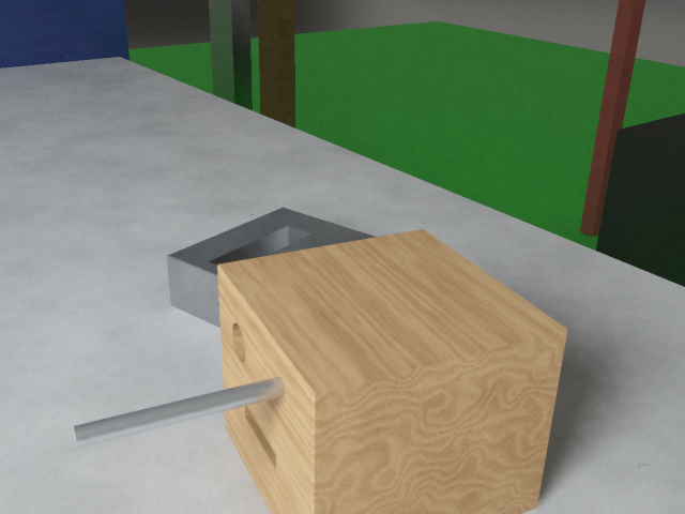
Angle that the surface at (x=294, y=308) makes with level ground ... 0°
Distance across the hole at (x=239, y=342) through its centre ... 0.5 inches
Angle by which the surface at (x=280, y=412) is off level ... 90°
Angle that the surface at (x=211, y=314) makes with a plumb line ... 0°
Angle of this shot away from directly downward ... 65°
